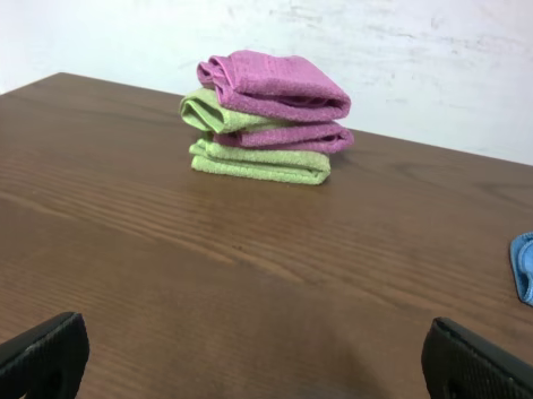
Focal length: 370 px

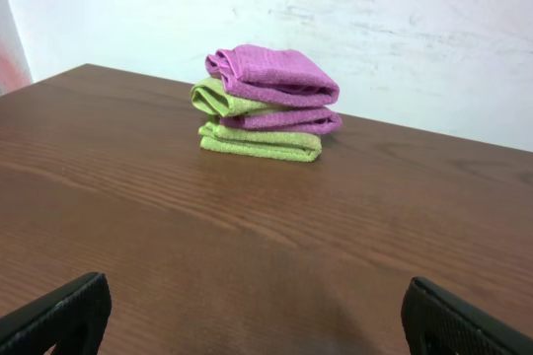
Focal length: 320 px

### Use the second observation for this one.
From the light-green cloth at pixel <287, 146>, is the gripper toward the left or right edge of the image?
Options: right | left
left

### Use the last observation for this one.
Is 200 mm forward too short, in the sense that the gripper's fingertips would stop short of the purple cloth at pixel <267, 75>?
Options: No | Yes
Yes

